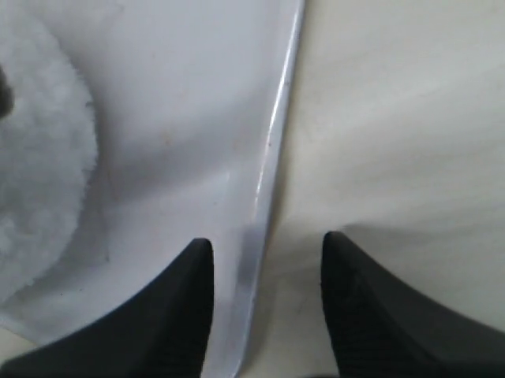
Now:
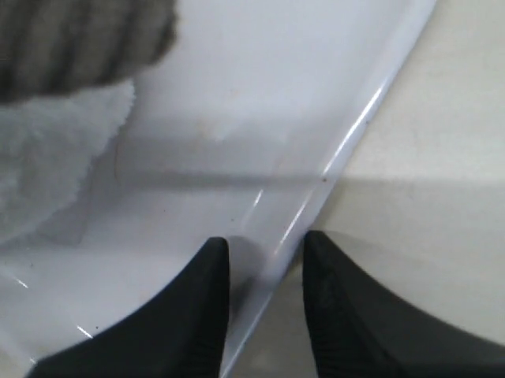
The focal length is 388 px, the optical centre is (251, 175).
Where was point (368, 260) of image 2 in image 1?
[308, 174]
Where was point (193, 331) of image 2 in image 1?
on the gripper
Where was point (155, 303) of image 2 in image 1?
on the gripper
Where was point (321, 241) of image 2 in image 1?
on the gripper
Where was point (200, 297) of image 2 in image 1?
on the gripper
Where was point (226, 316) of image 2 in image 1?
on the gripper
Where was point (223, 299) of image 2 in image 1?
on the gripper
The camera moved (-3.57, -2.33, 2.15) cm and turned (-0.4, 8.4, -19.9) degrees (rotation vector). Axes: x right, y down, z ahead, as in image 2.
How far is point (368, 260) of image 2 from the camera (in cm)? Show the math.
Same point in image 1: (308, 174)
Lens distortion: small
Without the rotation = (308, 174) rotated by (0.4, -8.4, 19.9) degrees = (249, 181)
Parallax in x = 249 − 368 = -119 px
Pixels from centre = 249 − 251 = -2 px
Depth = (focal length × move right − pixels from centre × move ahead) ÷ parallax = (388 × (-3.57) − (-2) × 2.15) ÷ (-119) = (-1385.16 − (-4.3)) ÷ (-119) = -1380.86 ÷ (-119) = 11.6 cm
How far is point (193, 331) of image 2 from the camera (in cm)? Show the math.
Same point in image 1: it moves with the camera, so can't triangulate
Depth ≈ 6.6 cm
